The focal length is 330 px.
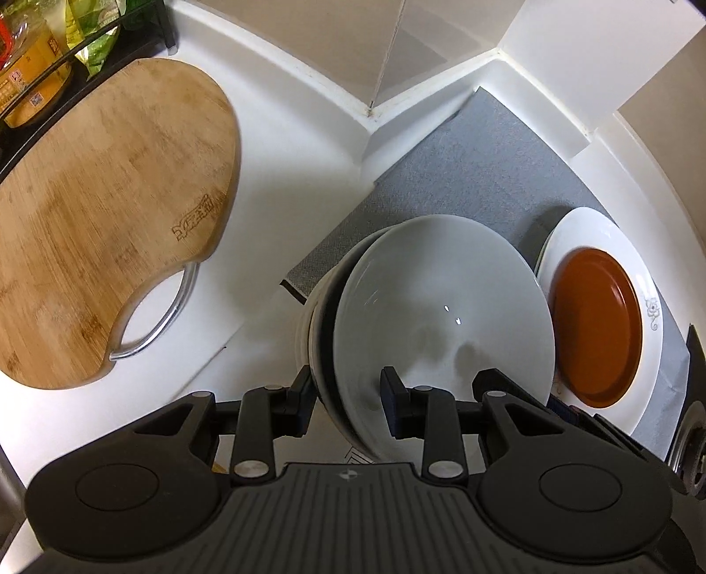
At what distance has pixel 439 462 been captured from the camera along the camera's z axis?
0.206 ft

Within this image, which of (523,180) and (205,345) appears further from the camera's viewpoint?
(523,180)

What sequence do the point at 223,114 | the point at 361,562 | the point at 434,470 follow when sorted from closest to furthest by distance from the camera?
the point at 361,562, the point at 434,470, the point at 223,114

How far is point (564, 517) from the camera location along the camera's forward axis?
0.131 ft

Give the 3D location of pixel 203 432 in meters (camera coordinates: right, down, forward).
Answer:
(-0.039, 0.035, 0.076)

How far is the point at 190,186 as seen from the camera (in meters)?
0.22

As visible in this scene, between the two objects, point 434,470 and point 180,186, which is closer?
point 434,470

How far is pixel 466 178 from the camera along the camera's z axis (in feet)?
0.87

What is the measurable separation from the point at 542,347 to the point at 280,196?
208 millimetres

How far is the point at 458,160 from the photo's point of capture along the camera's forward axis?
0.27m

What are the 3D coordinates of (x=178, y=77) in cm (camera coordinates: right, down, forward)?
(-16.9, -21.6, 24.1)

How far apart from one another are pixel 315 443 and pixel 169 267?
0.16 m

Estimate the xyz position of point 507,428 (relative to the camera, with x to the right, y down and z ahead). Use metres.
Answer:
(0.040, 0.033, 0.072)

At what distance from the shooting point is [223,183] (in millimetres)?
227

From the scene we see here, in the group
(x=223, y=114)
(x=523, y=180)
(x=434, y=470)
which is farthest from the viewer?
(x=523, y=180)

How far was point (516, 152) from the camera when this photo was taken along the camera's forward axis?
0.28m

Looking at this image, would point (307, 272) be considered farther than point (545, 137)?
No

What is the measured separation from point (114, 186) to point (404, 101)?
244 mm

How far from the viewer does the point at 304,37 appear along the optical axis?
0.19 metres

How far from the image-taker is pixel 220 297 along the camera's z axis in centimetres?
22.3

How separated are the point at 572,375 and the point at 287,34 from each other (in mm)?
370

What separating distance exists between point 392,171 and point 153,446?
9.93 inches

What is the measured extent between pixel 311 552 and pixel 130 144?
1.022 ft
